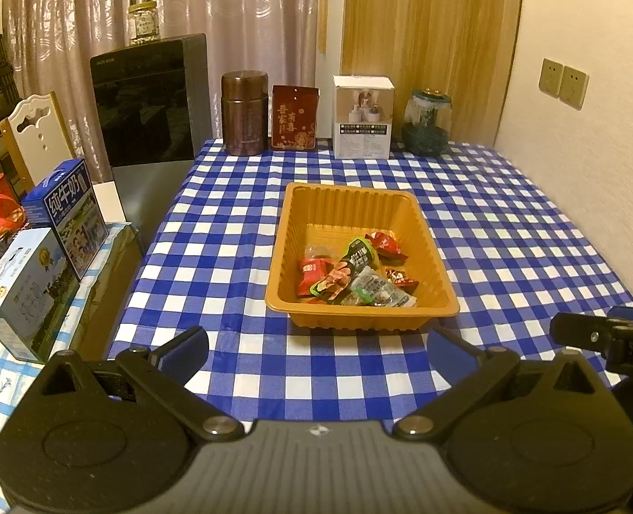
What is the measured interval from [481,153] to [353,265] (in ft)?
2.20

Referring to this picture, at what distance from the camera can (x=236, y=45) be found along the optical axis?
1.37 meters

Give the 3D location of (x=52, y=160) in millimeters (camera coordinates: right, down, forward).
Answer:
(-1115, -398, 1036)

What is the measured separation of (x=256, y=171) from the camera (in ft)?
2.29

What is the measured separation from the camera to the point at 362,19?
656 millimetres

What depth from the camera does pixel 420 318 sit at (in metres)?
0.36

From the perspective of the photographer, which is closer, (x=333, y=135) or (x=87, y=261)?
(x=333, y=135)

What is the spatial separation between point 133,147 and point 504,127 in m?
1.14

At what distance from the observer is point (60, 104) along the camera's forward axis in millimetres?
1373

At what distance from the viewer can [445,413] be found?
63 mm

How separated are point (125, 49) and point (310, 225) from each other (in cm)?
75.0

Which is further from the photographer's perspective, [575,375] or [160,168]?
[160,168]

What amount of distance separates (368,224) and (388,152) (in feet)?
0.96

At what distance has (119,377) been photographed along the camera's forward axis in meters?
0.08

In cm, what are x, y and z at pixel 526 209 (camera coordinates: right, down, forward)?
(46.6, -10.2, 63.3)

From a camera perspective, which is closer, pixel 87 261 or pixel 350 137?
pixel 350 137

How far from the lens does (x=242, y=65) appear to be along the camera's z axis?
1.44 m

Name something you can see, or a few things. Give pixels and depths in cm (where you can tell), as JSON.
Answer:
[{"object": "brown canister", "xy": [244, 113], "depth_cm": 69.4}, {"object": "orange plastic tray", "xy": [309, 216], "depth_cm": 55.2}, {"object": "glass jar", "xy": [427, 122]}, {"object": "red box", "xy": [294, 118], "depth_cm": 72.7}, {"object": "white carton", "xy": [362, 117], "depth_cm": 69.8}]
